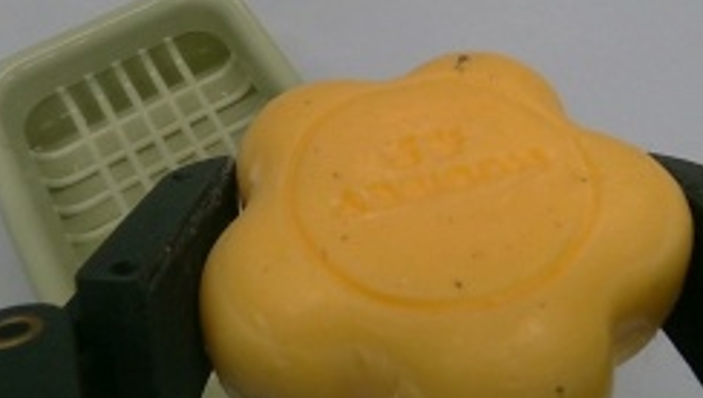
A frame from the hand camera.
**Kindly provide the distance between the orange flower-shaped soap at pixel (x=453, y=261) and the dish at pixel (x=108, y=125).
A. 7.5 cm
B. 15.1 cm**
B.

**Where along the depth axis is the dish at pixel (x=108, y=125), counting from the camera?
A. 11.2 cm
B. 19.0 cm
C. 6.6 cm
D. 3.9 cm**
B.

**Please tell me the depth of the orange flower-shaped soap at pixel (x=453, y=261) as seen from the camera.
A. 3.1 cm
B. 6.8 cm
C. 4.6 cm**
B.

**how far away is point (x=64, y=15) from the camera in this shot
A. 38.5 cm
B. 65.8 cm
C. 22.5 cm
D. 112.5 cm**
C.

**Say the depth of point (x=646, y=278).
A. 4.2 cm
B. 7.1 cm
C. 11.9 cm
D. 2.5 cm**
B.

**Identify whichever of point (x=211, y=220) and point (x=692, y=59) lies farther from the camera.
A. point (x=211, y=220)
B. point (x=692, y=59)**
B.

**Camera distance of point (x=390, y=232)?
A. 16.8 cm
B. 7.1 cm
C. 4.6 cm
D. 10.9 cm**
B.

